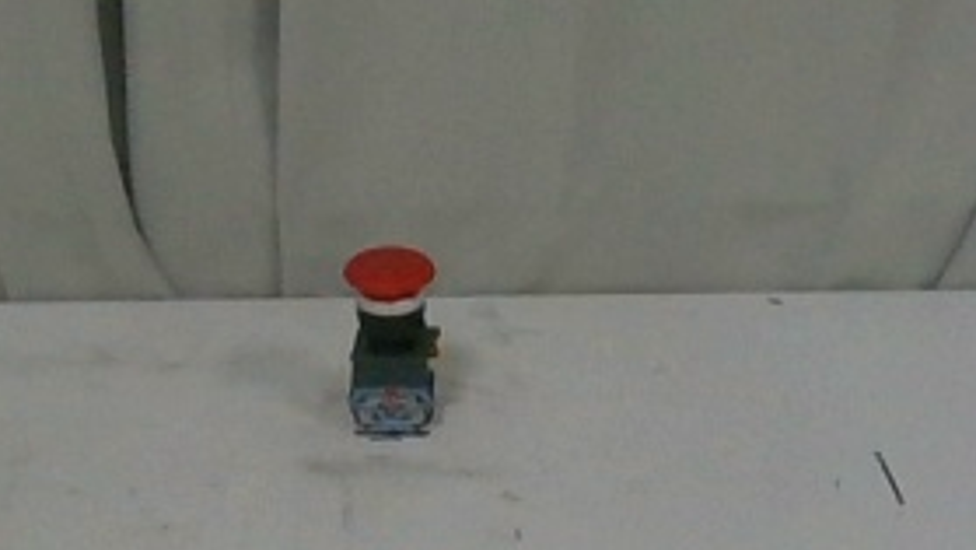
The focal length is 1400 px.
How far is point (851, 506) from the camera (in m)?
0.561
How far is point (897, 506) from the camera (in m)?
0.560
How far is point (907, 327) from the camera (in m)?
0.682
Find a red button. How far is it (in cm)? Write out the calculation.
Position in the image: (383, 275)
Edge pixels: (344, 273), (435, 273)
Span in the image = 435 − 344 = 91 px
Real span ≈ 3.8 cm
Distance = focal length × real span / span in the image = 1400 × 3.8 / 91 = 58.5 cm
